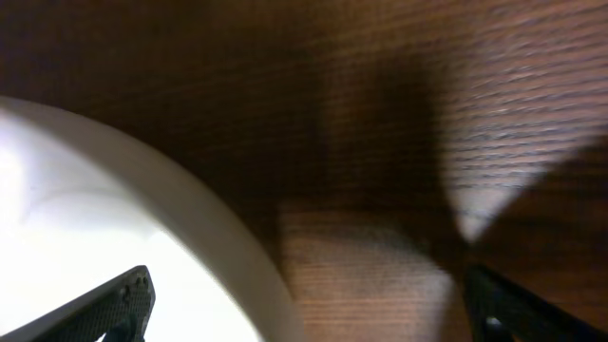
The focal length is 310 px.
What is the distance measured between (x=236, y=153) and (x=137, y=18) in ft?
0.17

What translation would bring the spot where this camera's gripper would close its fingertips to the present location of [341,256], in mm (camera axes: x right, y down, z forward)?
(14, -5, 12)

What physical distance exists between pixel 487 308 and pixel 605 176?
0.157 ft

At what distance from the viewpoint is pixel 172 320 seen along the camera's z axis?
0.13 m

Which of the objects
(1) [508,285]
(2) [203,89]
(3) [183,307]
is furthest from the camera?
(3) [183,307]

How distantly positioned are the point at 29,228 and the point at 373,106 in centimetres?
14.9

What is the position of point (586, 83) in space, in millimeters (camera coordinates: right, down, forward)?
(73, -22, 78)

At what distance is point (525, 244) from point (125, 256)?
0.14 metres

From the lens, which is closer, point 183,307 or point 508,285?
point 508,285

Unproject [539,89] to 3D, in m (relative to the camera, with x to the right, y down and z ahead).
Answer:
(0.063, -0.021, 0.081)

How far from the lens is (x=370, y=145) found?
0.309 feet

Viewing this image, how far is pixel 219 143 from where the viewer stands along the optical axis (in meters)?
0.10

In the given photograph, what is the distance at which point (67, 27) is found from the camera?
0.10 m

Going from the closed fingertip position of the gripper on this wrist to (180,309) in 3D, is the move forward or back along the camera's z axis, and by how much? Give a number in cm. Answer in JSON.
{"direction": "forward", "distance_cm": 3.3}

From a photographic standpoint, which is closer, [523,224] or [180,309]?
[523,224]

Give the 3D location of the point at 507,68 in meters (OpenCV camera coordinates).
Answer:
(0.055, -0.027, 0.081)

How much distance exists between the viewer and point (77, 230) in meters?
0.13

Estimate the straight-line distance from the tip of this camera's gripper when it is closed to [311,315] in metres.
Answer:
0.03

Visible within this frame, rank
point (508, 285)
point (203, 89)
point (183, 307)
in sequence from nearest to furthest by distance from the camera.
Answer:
point (508, 285) < point (203, 89) < point (183, 307)

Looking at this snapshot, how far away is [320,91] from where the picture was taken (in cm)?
9.3

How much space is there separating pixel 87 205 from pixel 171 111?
0.179 feet

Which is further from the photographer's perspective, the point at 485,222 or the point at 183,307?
the point at 183,307

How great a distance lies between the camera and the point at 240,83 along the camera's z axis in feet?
0.32

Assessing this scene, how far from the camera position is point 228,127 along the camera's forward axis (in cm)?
10.2

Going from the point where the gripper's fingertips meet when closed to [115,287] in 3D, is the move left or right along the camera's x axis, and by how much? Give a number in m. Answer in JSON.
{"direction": "left", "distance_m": 0.047}

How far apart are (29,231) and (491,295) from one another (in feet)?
0.57

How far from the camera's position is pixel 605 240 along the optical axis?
0.287ft
